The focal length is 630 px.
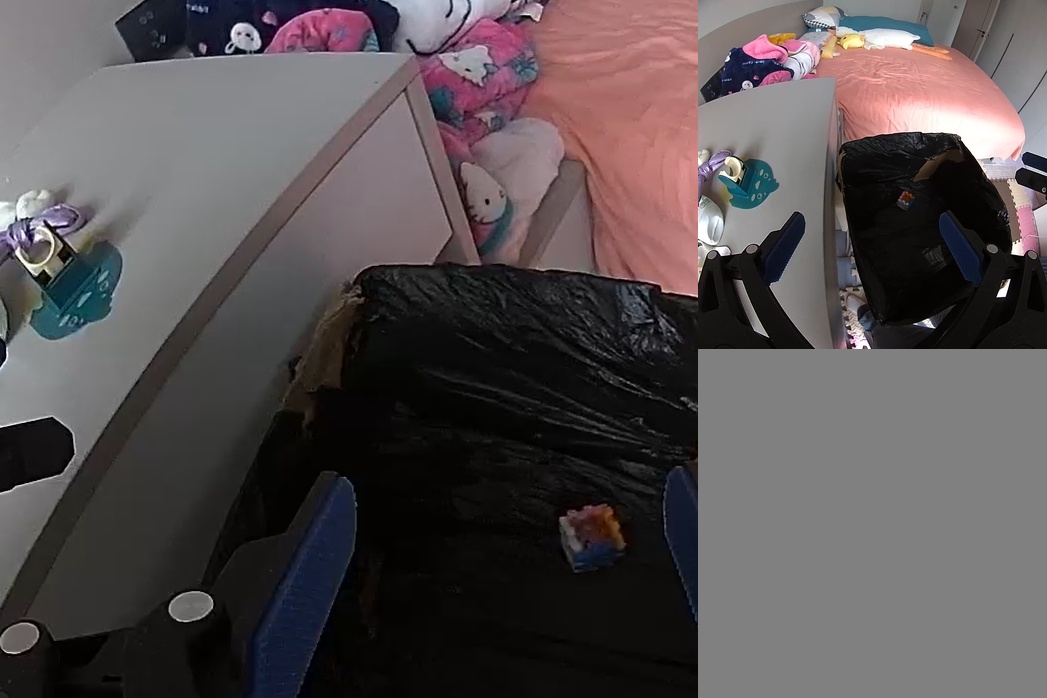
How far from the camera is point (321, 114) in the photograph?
41.4cm

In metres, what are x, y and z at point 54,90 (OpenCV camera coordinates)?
(-0.389, -0.307, 0.678)

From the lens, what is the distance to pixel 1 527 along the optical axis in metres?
0.310

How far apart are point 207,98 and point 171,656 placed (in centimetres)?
51.2

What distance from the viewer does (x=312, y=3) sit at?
0.618 meters

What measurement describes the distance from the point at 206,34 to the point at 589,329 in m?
0.618

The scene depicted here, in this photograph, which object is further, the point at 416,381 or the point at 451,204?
the point at 451,204

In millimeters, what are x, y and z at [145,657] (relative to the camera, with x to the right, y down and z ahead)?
(-28, 38, 70)

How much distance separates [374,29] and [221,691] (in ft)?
2.287

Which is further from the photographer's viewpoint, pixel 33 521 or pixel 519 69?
pixel 519 69

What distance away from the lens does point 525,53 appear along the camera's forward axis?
2.454ft

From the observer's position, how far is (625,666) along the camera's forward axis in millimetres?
384

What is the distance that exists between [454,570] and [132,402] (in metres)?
0.291

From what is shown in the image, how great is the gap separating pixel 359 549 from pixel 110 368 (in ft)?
0.852

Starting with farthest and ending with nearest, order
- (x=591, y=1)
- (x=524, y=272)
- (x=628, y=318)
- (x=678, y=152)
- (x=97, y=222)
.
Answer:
(x=591, y=1) > (x=678, y=152) > (x=97, y=222) > (x=524, y=272) > (x=628, y=318)

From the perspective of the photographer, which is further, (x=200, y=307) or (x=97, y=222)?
(x=97, y=222)

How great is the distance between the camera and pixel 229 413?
0.387 metres

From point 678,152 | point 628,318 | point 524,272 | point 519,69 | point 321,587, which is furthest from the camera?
point 519,69

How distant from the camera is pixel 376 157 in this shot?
433 mm

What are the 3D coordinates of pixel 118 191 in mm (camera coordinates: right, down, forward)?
(-189, -120, 465)

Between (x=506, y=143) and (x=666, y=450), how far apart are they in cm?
44.9

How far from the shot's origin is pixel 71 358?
0.364m

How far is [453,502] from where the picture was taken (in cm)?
49.8
